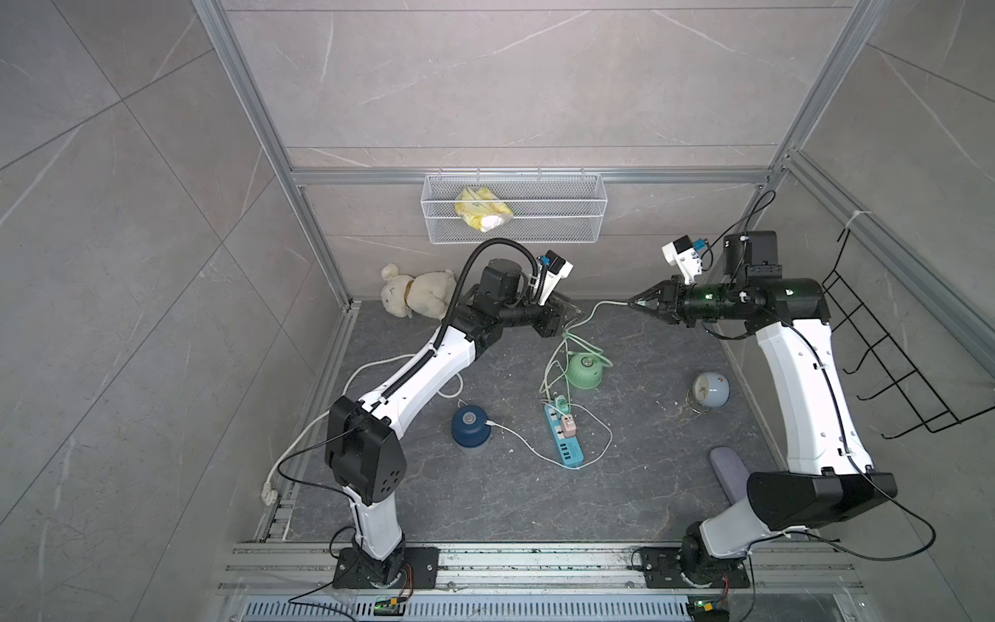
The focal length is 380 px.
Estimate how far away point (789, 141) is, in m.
0.872
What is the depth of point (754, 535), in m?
0.532
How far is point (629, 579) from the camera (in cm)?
74.1
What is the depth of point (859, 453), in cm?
41.5
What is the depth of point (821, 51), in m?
0.758
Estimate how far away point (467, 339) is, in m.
0.571
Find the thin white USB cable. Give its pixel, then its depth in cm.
(608, 428), 93.9 cm
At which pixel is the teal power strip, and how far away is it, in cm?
(570, 453), 87.6 cm
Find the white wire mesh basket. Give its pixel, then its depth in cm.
(538, 213), 90.6 cm
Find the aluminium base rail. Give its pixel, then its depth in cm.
(261, 581), 74.2 cm
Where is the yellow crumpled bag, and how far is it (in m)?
(479, 207), 0.866 m
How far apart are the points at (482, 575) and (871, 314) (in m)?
0.891
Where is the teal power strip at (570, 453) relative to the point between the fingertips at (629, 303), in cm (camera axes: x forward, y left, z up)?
18.4, 7.8, -33.4
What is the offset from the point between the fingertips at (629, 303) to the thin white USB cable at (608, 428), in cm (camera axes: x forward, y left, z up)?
24.7, -2.8, -29.4
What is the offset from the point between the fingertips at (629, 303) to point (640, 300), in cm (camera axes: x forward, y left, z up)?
-1.6, -1.4, 0.4
